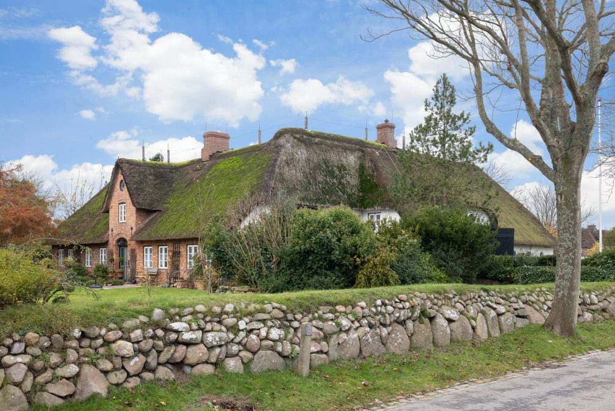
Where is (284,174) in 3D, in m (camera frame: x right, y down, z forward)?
(-1.02, -1.32, 22.61)

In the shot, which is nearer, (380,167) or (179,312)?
(179,312)

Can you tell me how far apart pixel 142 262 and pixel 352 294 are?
2013cm

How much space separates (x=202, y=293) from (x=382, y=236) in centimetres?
720

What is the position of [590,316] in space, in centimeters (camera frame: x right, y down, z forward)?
(754, 294, 1389)

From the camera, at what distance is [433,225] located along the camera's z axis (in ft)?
53.0

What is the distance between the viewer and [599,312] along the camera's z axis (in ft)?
47.2

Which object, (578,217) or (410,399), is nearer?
(410,399)

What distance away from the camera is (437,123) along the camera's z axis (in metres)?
23.0

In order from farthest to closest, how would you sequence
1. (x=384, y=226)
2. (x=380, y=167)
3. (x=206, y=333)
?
(x=380, y=167), (x=384, y=226), (x=206, y=333)

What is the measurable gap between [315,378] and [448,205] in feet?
52.9

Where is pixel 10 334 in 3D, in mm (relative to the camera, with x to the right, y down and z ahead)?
(-3412, 1477, 5994)

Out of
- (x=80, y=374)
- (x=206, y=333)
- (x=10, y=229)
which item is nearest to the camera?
(x=80, y=374)

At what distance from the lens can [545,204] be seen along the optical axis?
173 feet

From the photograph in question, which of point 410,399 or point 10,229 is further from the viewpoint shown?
point 10,229

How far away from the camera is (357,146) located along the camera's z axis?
89.6 ft

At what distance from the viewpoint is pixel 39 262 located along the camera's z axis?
23.0 ft

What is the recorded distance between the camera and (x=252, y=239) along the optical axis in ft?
51.6

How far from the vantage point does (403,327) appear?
9.88 meters

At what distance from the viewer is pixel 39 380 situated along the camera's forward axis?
19.5ft

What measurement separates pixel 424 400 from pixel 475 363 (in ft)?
8.14

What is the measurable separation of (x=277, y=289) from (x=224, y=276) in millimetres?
3227

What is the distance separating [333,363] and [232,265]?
8.67 metres
